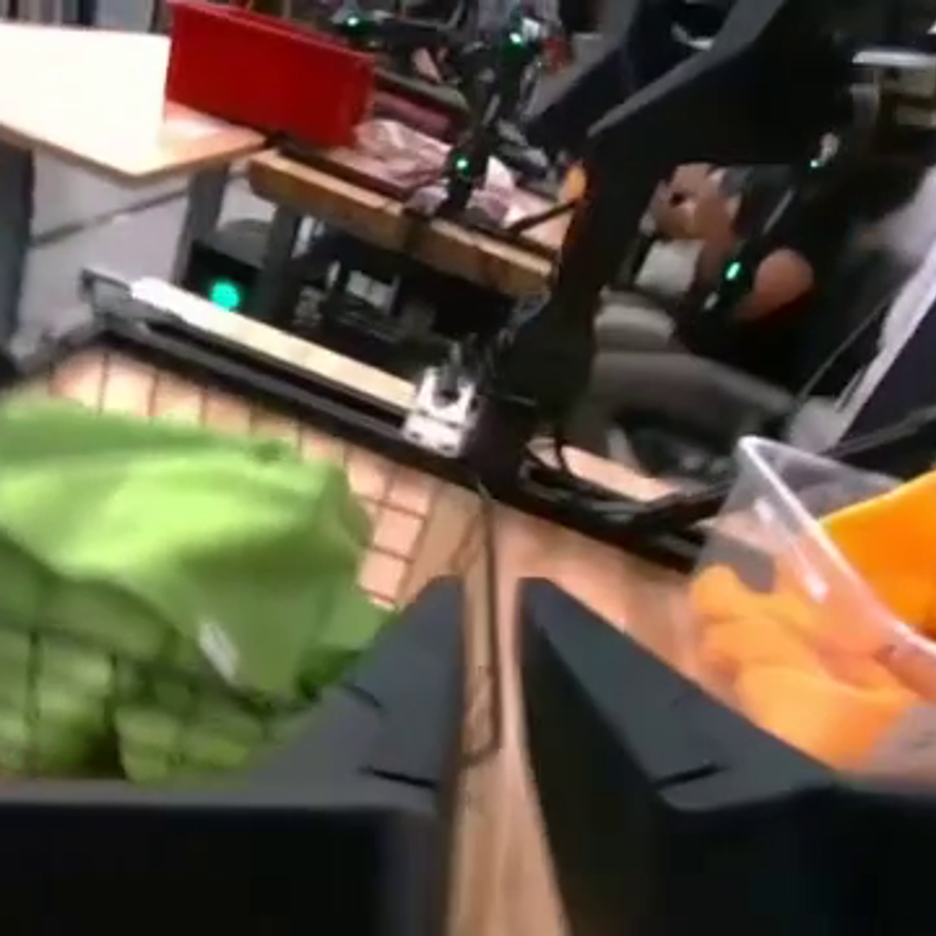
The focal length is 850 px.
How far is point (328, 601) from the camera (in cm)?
39.8
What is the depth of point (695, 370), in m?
1.998
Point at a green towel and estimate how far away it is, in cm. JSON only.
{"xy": [141, 555], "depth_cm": 35.7}
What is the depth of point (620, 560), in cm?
73.4
